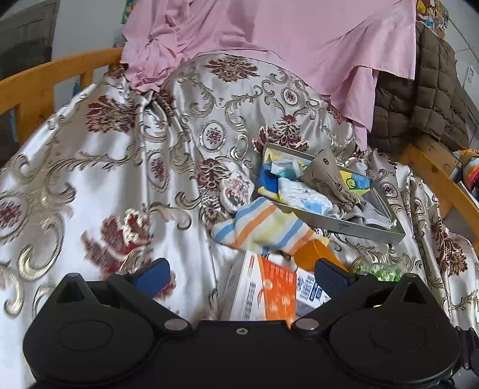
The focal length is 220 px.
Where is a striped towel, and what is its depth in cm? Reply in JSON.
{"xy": [260, 227], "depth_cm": 31.8}
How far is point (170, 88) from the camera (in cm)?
52.8
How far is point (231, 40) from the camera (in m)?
0.766
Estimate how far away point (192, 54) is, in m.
0.755
